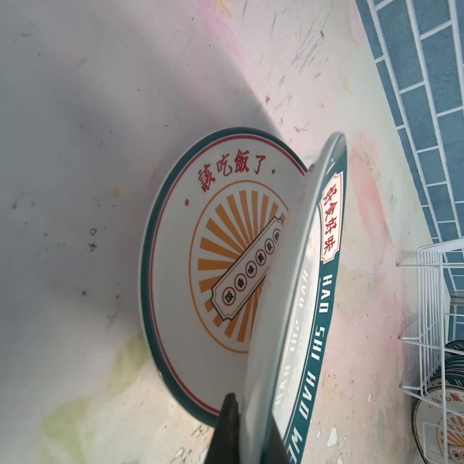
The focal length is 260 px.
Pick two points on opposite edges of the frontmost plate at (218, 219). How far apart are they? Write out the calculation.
Real size ~ 14.9 cm
Edges: (170, 392), (246, 128)
Size in the image = sqrt((246 - 170)**2 + (392 - 128)**2) = 275 px
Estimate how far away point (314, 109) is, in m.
0.259
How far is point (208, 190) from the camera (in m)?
0.152
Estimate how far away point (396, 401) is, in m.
0.415
